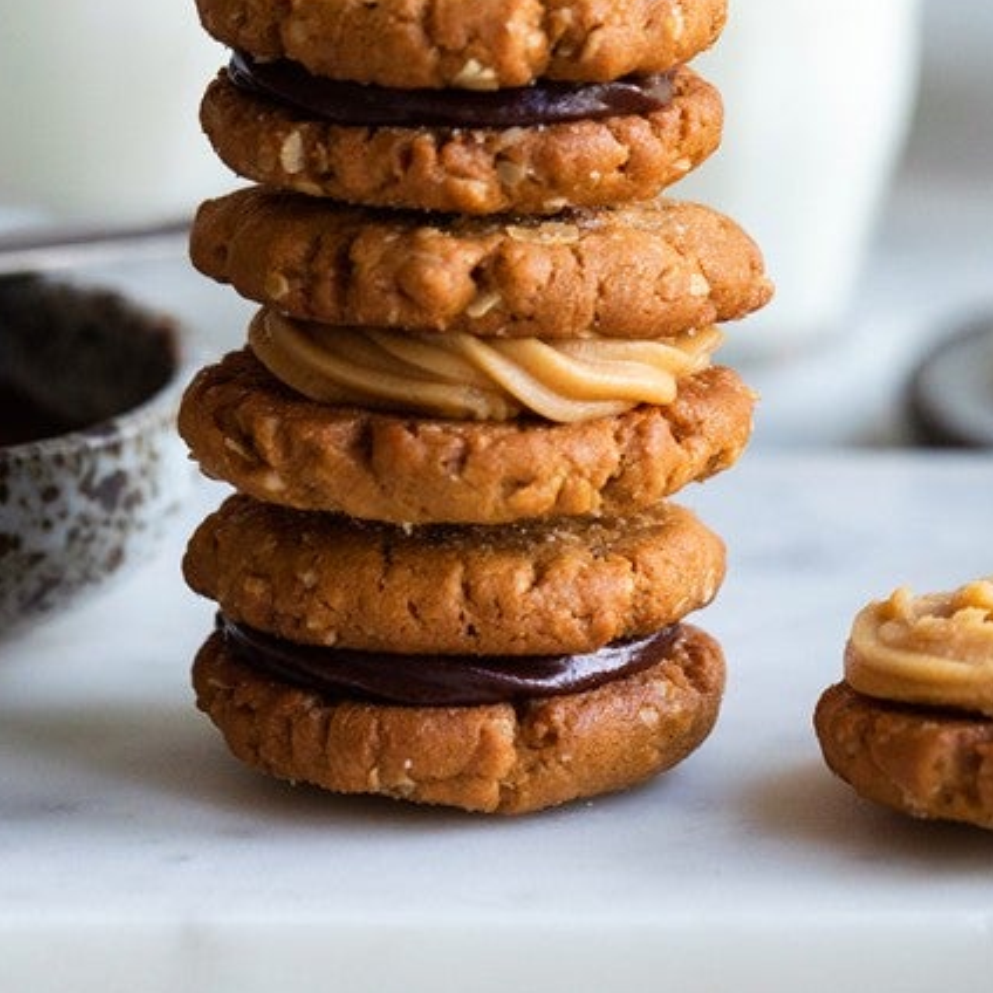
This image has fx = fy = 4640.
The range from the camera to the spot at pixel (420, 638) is 500 millimeters.
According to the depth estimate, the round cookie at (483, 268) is 492 millimeters from the camera.
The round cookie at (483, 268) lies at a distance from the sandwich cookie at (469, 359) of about 11 millimeters.
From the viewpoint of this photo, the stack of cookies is 497 millimeters away.
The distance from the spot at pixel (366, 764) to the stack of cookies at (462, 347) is 46 millimeters.
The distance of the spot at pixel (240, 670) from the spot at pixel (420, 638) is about 29 millimeters.
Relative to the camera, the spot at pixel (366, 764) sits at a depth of 501 millimeters.
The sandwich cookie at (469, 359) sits 497 millimeters from the camera.
